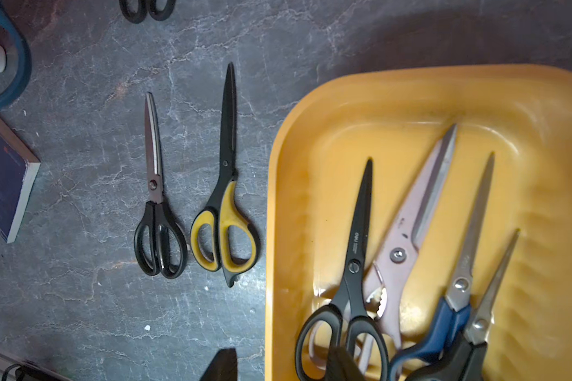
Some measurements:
> When packing items in order from the camera's right side to its left side, would the gripper be packed before the blue-handled scissors at <452, 313>?
no
> Facing the lens head-on, would the blue-handled scissors at <452, 313> be off to your left or right?
left
> If the small black scissors at <136, 17> were spun around to face directly away from the dark-blue-handled scissors at <349, 297>, which side of the picture would it be facing, left or right?
left
> If someone slid the small black scissors at <136, 17> farther out on the gripper's same side, would it move right or left as seen by the camera?
left
> If you crop this photo a little at a time from the top edge, which of the small black scissors at <136, 17> or the blue-handled scissors at <452, 313> gets cut off first?
the small black scissors
